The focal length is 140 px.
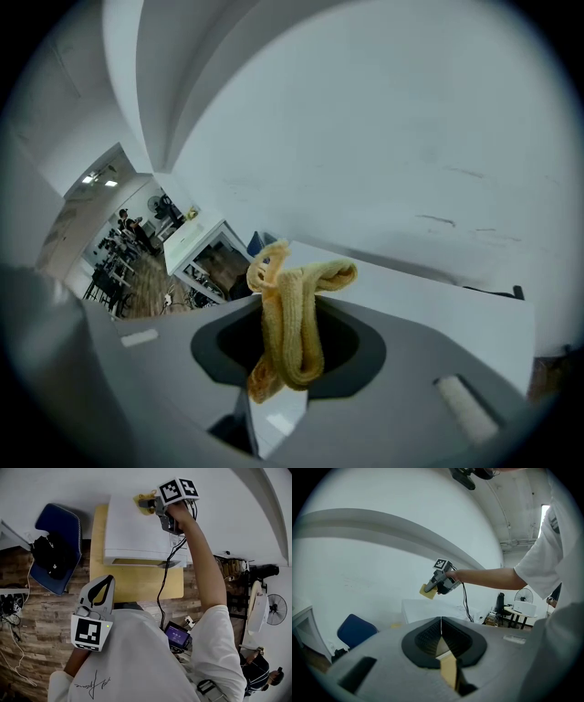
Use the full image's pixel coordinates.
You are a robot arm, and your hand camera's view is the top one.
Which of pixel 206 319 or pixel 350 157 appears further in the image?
pixel 350 157

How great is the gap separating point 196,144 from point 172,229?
236.9cm

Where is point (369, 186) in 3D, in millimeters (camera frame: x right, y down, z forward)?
(144, -83, 230)

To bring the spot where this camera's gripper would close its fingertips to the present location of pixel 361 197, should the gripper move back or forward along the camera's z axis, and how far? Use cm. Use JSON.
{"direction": "forward", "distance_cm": 15.0}

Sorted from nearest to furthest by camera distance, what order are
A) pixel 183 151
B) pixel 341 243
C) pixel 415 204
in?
pixel 415 204 < pixel 341 243 < pixel 183 151

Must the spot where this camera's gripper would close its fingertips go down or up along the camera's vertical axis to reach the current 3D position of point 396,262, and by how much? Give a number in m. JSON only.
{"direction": "down", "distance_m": 0.032}

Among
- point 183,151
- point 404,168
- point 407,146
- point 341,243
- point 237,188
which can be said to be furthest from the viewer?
point 183,151

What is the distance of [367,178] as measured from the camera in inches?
8.79

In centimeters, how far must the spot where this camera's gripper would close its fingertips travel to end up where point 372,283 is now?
11.9

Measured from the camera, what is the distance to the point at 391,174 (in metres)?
0.190

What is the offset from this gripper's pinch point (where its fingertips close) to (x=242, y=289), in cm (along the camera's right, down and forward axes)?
(-28.1, 28.1, 62.4)

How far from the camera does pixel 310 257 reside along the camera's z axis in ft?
0.716

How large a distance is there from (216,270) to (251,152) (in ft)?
6.180

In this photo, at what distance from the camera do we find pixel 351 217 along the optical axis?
1.014 ft

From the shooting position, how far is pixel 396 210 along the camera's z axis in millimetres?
227

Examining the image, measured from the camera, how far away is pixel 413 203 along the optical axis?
7.76 inches

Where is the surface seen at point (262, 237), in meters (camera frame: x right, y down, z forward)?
(-0.170, 0.041, 0.788)

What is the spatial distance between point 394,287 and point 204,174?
0.890 metres

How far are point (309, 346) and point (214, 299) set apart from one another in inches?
55.46

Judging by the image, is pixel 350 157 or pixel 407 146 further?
pixel 350 157

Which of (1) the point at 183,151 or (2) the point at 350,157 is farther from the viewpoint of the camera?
(1) the point at 183,151

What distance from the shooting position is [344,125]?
17.9cm

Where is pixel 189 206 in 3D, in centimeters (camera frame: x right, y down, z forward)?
(-138.6, -33.4, 158.6)

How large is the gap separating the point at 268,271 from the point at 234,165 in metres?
0.470

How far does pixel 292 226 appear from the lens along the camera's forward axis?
19.58 inches

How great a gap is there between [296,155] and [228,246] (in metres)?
1.962

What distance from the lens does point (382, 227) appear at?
27.2 cm
